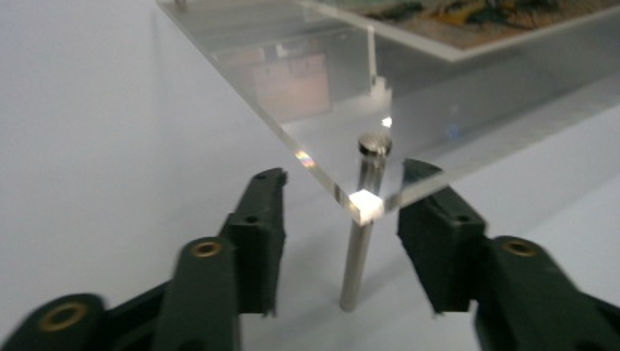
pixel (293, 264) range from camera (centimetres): 12.9
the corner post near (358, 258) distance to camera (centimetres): 10.0
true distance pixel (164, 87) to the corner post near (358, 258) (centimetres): 15.6
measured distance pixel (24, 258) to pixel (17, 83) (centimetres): 11.8
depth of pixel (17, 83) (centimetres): 18.2
